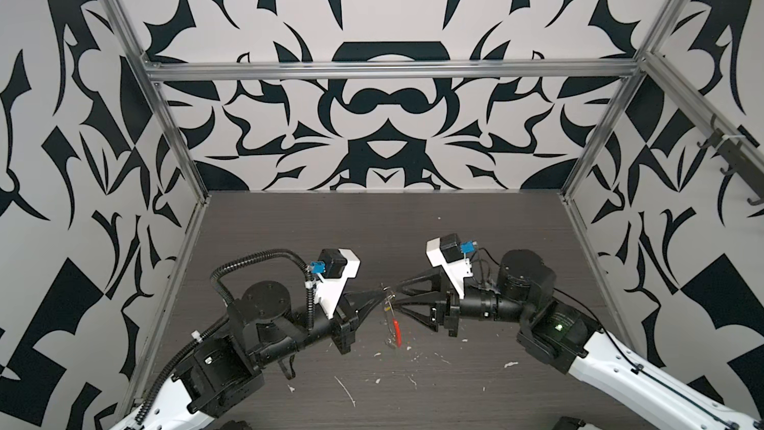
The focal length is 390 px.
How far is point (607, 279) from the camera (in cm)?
108.9
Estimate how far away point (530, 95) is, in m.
1.029
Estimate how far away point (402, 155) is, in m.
1.171
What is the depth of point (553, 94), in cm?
102.9
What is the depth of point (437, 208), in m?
1.257
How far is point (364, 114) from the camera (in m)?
1.075
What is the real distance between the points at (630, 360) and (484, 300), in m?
0.189
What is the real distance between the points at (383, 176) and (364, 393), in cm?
66.1
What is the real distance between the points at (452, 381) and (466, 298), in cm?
37.8
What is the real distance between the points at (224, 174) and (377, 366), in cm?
75.3
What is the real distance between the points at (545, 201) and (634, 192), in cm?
27.7
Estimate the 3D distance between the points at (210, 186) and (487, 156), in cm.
89.3
